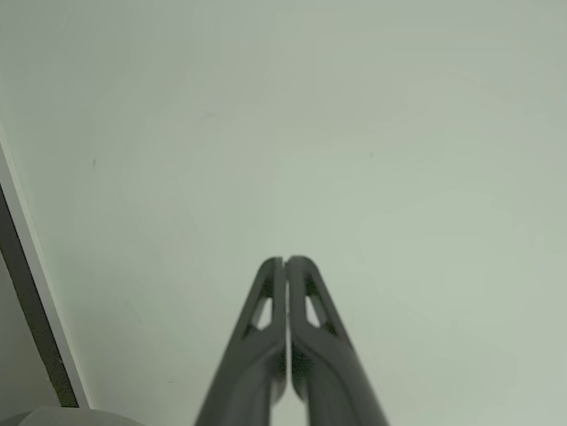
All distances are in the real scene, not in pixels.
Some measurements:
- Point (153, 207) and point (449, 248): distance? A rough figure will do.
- I get 49 cm.
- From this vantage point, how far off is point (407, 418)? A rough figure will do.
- Estimated at 92 cm.
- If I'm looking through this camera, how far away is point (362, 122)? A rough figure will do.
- Around 64 cm.
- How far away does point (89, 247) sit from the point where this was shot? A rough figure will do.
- It's 75 cm away.
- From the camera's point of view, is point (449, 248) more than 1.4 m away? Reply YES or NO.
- NO
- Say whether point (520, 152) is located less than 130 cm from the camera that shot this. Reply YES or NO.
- YES
